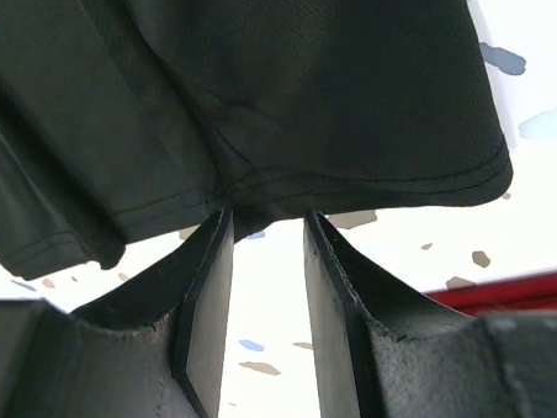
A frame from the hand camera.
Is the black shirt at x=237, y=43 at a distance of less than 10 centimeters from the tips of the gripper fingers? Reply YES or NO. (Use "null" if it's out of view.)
YES.
